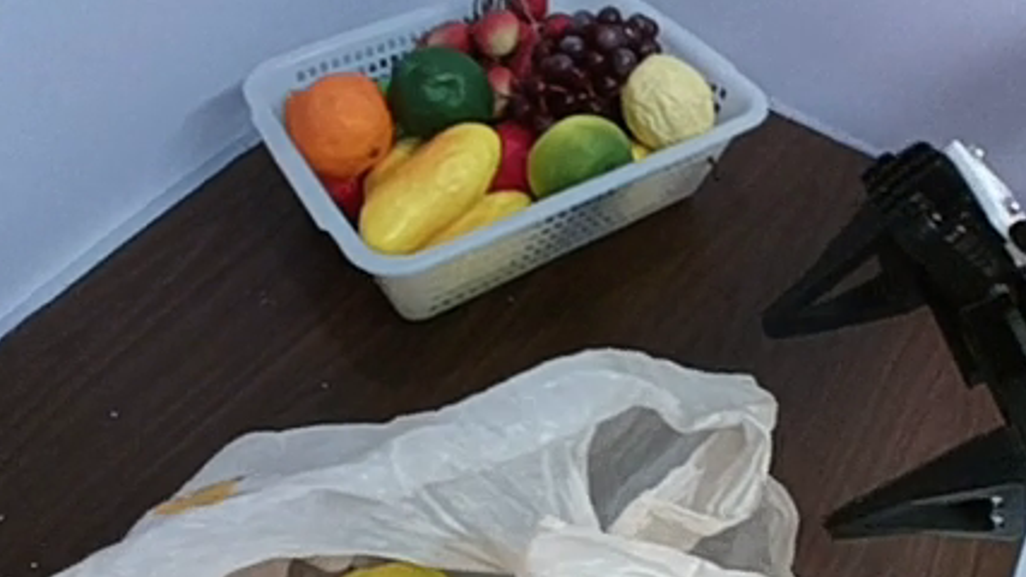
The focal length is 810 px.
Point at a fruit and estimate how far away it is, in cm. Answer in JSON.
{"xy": [337, 119], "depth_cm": 51.7}
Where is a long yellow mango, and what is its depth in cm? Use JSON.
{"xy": [450, 171], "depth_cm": 50.7}
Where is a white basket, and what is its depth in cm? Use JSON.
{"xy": [421, 299], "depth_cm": 53.1}
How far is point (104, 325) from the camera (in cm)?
53.3
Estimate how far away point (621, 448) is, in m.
0.29
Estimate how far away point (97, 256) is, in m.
0.58
